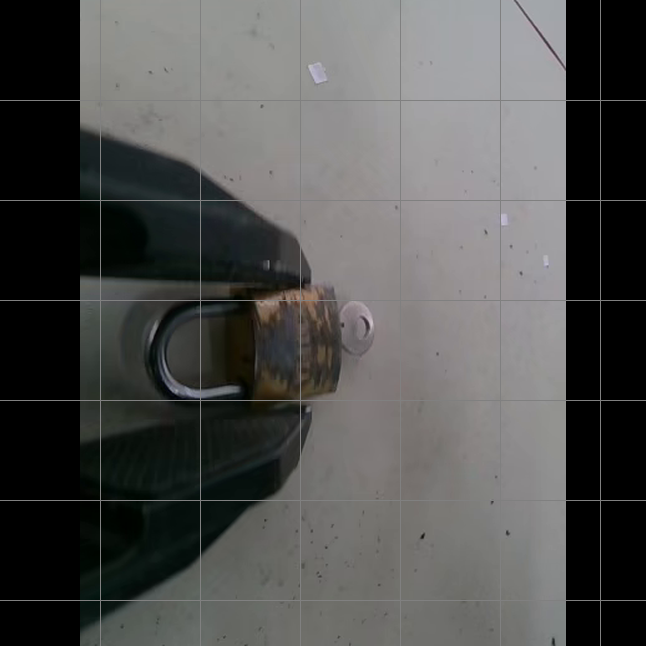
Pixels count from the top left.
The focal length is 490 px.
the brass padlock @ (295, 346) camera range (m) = 0.094
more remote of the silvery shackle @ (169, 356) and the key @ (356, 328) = key
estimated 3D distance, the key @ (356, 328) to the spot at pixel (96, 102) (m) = 0.073
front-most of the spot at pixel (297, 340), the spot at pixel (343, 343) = spot at pixel (297, 340)
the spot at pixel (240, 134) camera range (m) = 0.105
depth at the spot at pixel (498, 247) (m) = 0.175
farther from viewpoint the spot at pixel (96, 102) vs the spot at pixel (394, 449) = spot at pixel (394, 449)
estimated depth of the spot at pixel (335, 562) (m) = 0.117
